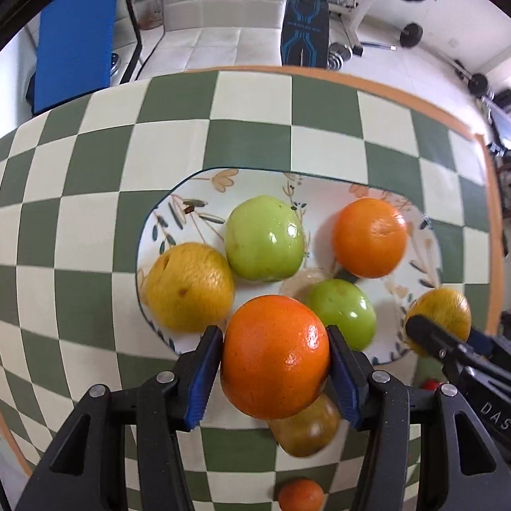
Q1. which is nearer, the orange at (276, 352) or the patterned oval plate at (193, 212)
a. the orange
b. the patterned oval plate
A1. a. the orange

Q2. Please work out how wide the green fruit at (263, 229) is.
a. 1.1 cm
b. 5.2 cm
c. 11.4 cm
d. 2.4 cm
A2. b. 5.2 cm

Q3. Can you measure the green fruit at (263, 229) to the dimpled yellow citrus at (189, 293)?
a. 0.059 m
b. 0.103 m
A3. a. 0.059 m

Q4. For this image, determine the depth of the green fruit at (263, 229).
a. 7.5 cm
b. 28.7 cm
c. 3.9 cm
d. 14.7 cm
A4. d. 14.7 cm

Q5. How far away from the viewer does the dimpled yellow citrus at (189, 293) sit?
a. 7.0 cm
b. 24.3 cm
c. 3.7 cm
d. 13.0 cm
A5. d. 13.0 cm

